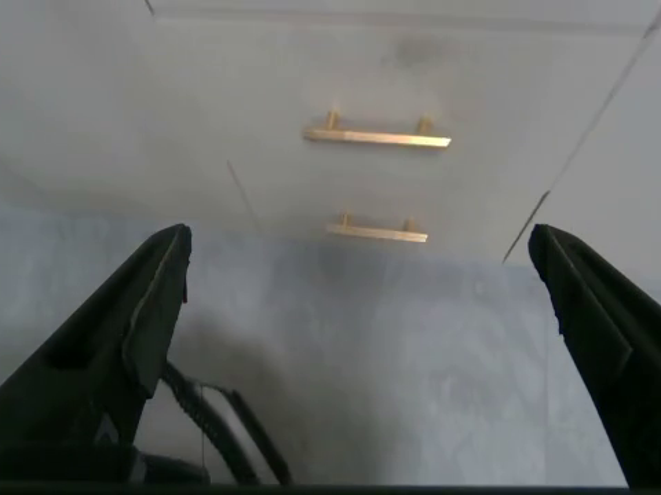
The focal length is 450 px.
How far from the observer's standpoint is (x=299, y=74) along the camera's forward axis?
1.384 feet

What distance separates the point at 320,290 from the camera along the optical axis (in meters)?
0.837

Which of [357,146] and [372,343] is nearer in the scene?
[357,146]

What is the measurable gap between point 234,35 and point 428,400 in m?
0.611

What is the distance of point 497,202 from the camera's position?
569 mm

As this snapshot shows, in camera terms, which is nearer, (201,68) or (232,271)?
(201,68)

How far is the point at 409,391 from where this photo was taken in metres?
0.749

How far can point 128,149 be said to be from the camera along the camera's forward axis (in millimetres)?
604

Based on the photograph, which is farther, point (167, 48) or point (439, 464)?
point (439, 464)

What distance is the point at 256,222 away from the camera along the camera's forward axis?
74.9 cm

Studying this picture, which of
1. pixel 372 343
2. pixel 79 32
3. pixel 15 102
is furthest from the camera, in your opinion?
pixel 372 343

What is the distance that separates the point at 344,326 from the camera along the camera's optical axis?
805 millimetres

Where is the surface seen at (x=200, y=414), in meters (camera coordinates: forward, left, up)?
(0.532, 0.154, -0.198)

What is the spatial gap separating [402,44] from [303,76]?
0.099m

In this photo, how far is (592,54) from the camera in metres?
0.353

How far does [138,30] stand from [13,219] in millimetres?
793

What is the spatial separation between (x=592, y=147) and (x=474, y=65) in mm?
166

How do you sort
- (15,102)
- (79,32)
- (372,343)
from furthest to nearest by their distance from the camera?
(372,343) → (15,102) → (79,32)

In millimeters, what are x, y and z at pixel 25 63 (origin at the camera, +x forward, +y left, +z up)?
(477, 327, 197)

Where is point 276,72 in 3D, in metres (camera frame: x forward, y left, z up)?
(0.425, 0.052, 0.166)

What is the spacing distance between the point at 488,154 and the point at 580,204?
0.152 metres

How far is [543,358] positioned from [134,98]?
713 millimetres

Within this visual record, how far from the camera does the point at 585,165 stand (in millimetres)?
476
